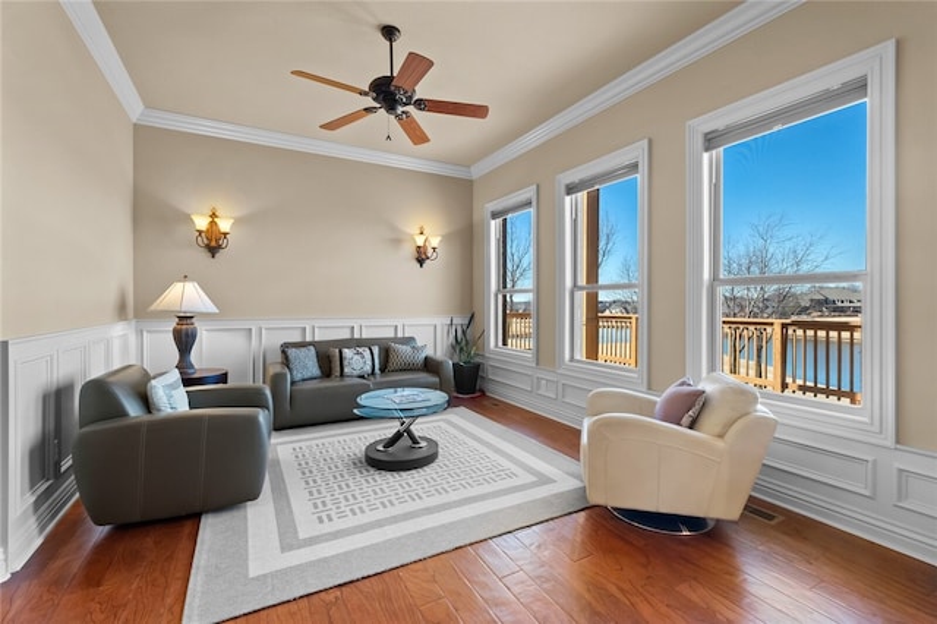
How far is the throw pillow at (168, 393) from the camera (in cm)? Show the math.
Edges: (171, 369), (170, 412)
Real size ≈ 26.7 cm
Size in the image = √((171 − 170)² + (412 − 369)²) = 43 px
Focal length ≈ 430 px
Distance from the camera = focal length × real size / size in the image = 430 × 26.7 / 43 = 267.0 cm
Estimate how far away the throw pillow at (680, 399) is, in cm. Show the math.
Edges: (689, 378), (666, 423)
Real size ≈ 28.6 cm
Size in the image = √((689 − 666)² + (423 − 378)²) = 51 px
Distance from the camera = focal length × real size / size in the image = 430 × 28.6 / 51 = 241.1 cm
